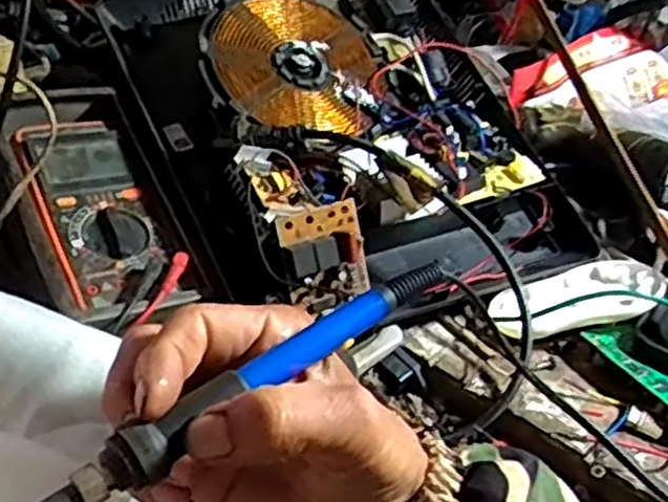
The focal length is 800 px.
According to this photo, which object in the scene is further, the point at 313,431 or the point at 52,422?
the point at 52,422

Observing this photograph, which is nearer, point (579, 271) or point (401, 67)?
point (579, 271)

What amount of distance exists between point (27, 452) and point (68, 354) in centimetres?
4.4

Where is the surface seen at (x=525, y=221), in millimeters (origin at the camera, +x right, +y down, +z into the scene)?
(152, -23, 635)

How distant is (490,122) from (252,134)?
0.664 feet

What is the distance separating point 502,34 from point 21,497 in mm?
798

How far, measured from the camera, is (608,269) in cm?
58.6

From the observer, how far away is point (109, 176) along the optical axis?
563mm

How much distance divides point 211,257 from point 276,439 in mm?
284

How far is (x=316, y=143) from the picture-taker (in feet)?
1.818

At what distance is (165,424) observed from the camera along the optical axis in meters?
0.267

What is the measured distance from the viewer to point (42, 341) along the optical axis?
1.099 feet

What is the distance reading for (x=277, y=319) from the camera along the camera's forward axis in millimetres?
304

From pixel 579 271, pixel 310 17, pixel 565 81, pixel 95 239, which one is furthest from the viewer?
pixel 565 81

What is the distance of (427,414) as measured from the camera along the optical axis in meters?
0.516

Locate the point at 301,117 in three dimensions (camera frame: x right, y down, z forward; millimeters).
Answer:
(-25, -102, 611)

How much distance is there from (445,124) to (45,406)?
39.4cm

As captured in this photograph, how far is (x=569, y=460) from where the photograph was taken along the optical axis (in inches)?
18.73

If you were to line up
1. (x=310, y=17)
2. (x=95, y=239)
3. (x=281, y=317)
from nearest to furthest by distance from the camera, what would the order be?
1. (x=281, y=317)
2. (x=95, y=239)
3. (x=310, y=17)

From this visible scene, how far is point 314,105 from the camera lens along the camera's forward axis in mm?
621

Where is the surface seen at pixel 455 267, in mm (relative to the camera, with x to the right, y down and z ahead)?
(87, 12, 570)

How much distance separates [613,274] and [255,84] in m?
0.299
